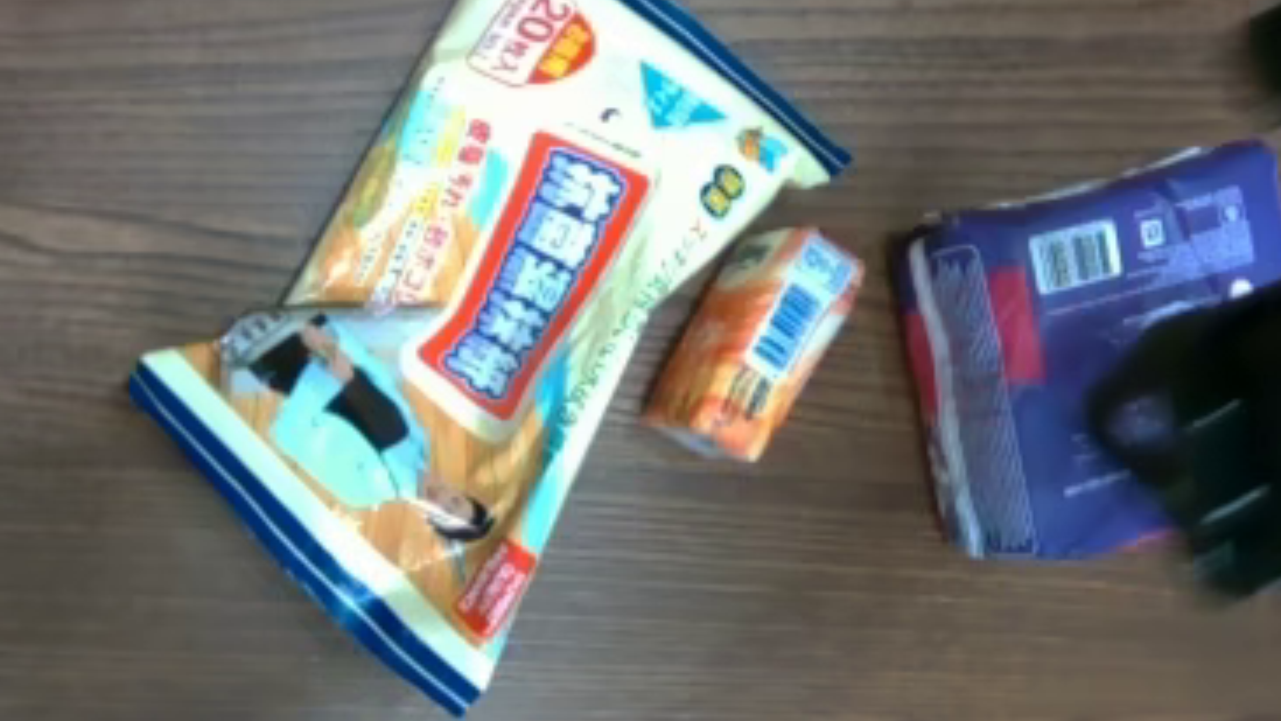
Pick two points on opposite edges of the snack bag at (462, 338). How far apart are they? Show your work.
Actual span ≈ 22.3 cm
Endpoints: (283, 561), (706, 35)
Span in the image = √((706 − 283)² + (561 − 35)²) = 675 px
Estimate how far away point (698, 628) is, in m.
0.41
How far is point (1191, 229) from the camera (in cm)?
37.0
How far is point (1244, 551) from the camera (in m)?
0.24
